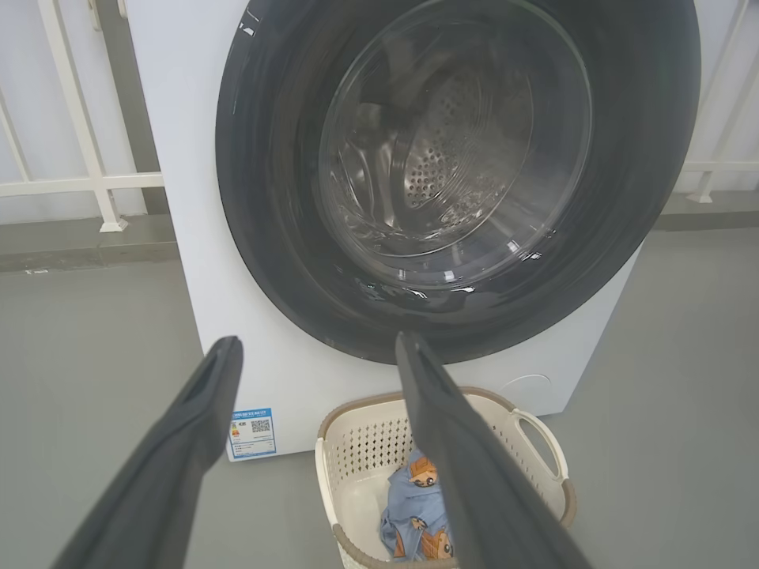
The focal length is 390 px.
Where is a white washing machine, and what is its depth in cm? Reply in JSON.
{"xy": [423, 148], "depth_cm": 43.5}
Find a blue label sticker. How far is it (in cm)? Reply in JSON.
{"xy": [251, 433], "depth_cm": 54.9}
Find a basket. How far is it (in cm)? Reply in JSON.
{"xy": [364, 439], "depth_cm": 56.1}
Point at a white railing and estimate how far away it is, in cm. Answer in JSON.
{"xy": [96, 182], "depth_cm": 106.3}
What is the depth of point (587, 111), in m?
0.38
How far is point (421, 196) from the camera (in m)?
0.47
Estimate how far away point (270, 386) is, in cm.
51.0
